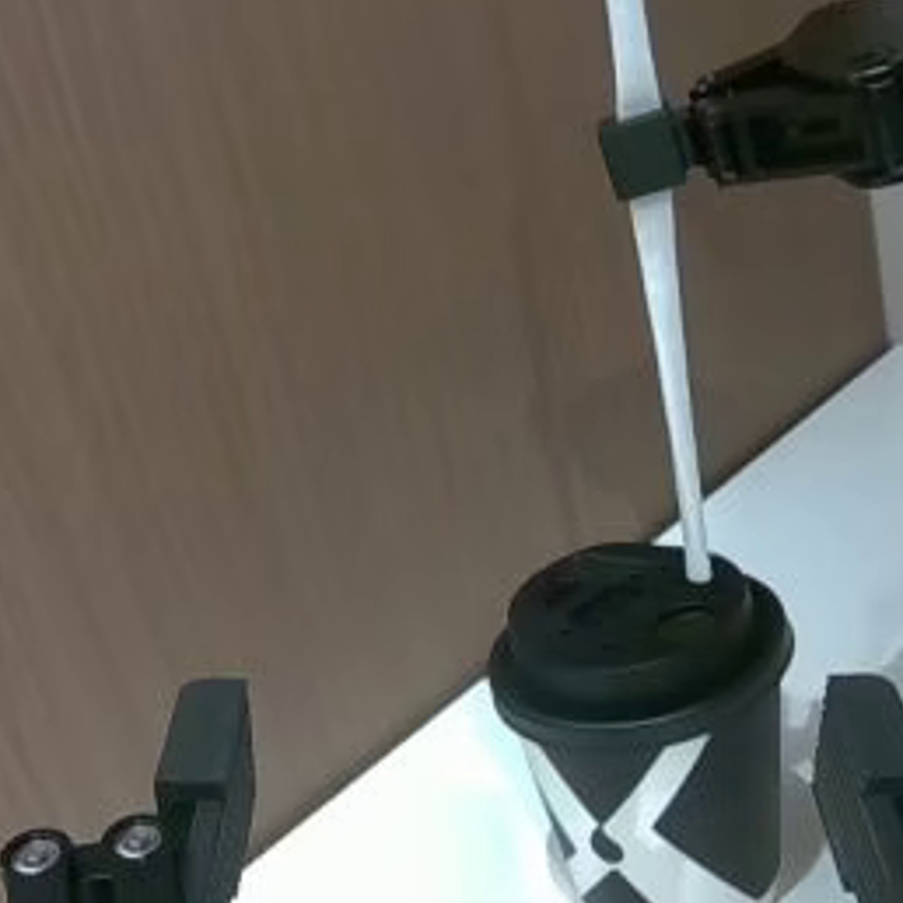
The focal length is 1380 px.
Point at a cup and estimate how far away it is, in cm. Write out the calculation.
Location: (635, 677)
Opposite edges: (524, 741), (779, 757)
Span in pixels = √((779 - 524)² + (757 - 741)²) = 256 px
True span ≈ 7.7 cm
Depth = focal length · true span / span in pixels = 1380 · 7.7 / 256 = 41.5 cm
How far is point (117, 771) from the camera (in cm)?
46.7
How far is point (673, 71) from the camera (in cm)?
66.3
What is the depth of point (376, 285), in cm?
53.3
